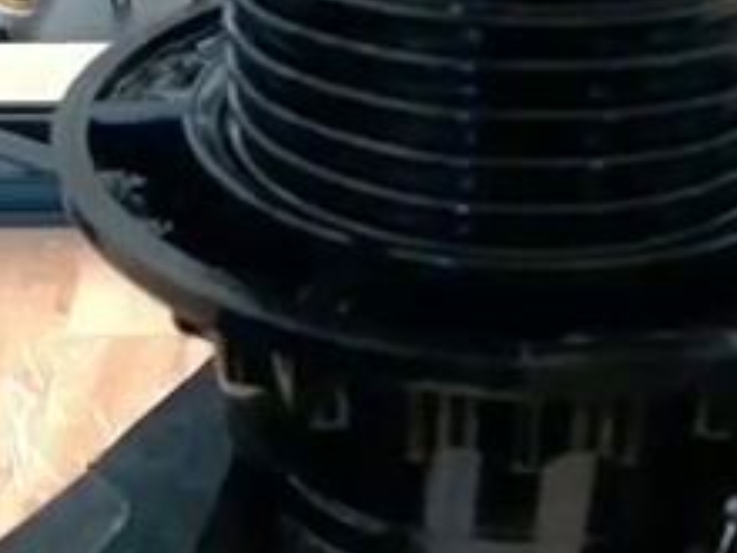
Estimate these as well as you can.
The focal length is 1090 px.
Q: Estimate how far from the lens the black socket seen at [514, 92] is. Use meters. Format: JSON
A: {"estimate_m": 0.061}
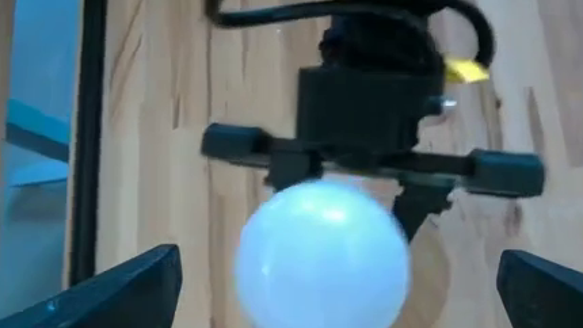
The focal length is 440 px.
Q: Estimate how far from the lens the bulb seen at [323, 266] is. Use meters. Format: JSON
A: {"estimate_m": 0.140}
